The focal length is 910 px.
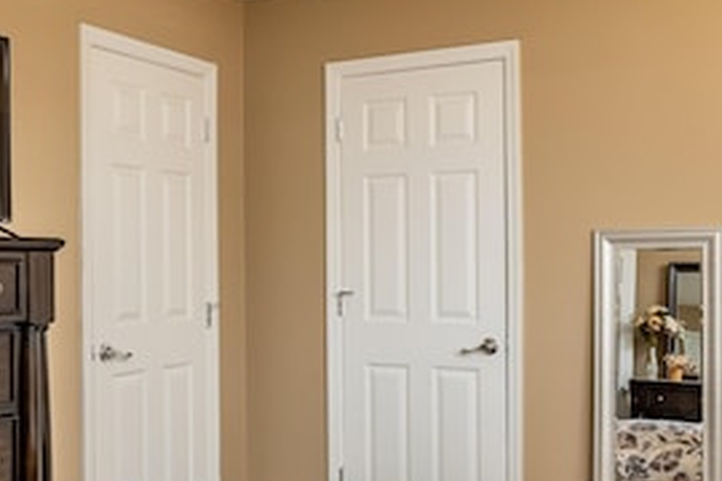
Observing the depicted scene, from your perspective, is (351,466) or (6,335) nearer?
(6,335)

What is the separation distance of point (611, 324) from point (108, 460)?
6.55ft

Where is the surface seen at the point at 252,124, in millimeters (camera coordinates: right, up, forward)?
(-520, 546, 4289)

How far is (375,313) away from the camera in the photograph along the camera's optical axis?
400 cm

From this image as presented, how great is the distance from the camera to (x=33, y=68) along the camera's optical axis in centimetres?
315

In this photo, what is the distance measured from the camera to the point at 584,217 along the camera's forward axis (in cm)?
364

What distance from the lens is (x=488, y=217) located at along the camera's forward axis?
3800mm

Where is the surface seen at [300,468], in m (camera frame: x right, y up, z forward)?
(-0.28, -1.05, 4.12)

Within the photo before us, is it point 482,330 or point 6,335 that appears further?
point 482,330

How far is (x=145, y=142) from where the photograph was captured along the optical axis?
12.0 ft

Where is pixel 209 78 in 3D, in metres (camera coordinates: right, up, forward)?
(-0.69, 0.72, 4.07)

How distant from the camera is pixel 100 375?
11.0 feet

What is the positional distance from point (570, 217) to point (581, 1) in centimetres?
85

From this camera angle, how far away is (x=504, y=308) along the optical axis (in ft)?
12.3

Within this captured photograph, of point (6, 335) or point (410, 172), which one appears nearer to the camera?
point (6, 335)

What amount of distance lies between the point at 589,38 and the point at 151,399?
226 centimetres

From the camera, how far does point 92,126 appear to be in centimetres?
338

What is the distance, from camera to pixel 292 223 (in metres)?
4.18

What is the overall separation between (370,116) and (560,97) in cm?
82

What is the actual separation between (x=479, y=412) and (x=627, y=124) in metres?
1.29

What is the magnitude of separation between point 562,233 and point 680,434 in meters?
0.87
